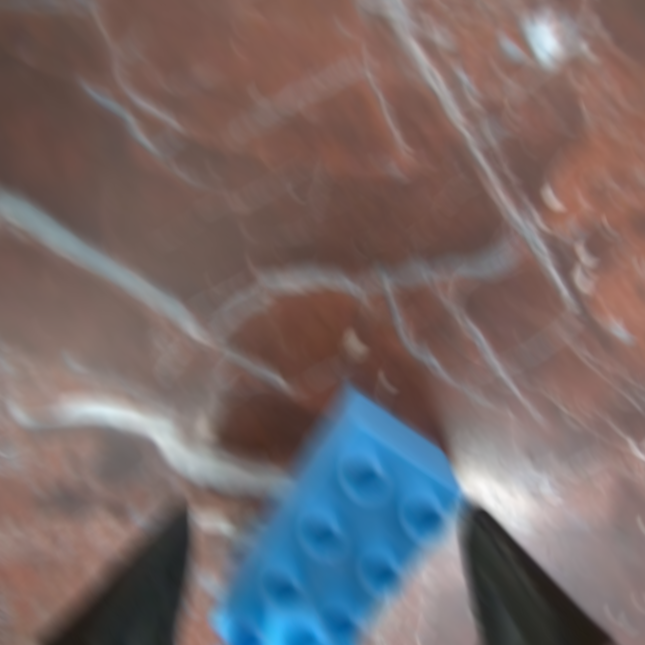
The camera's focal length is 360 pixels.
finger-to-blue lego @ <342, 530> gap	17 millimeters
